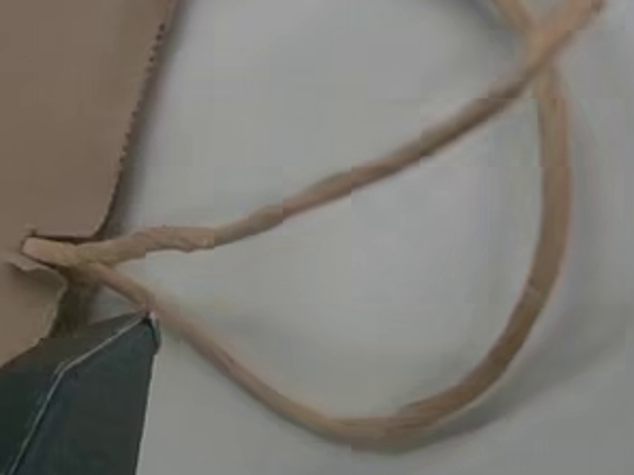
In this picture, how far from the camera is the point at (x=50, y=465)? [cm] That's 6.9cm.
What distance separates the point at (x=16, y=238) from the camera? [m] The point at (x=16, y=238) sits about 0.137m away.
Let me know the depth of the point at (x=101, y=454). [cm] 8.1cm or so.
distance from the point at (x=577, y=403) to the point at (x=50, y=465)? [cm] About 7.0cm apart.
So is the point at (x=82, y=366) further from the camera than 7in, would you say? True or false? False.
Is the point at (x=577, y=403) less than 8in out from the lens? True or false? True.
